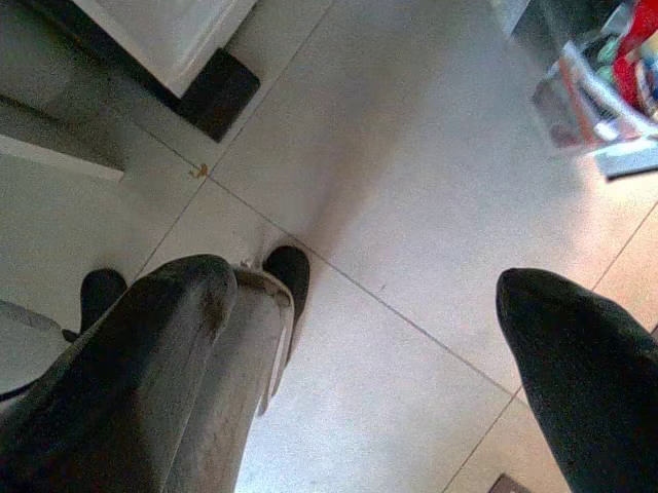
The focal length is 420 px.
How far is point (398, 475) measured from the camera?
636 mm

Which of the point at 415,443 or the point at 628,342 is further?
the point at 415,443

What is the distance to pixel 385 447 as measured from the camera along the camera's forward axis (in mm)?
634

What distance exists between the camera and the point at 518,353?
0.300ft

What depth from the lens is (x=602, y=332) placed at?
2.63 inches

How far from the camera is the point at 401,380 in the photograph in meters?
0.630

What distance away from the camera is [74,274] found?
2.060 ft

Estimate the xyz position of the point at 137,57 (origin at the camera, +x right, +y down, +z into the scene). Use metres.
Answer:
(-0.200, -0.193, 0.433)

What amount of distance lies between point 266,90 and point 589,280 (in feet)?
1.824

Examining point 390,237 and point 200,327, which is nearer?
point 200,327

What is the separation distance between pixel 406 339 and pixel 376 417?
12.8 cm

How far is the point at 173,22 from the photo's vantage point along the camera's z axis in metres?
0.454

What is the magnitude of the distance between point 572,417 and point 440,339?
581 millimetres

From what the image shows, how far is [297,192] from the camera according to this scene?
0.616 metres

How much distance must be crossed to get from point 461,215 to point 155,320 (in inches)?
23.50

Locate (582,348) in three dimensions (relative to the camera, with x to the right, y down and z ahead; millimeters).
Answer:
(42, 18, 69)

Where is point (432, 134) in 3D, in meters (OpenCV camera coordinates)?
(0.151, -0.158, 0.610)

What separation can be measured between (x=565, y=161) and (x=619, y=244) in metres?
0.150

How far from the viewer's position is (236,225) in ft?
2.048

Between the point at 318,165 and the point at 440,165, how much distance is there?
180mm
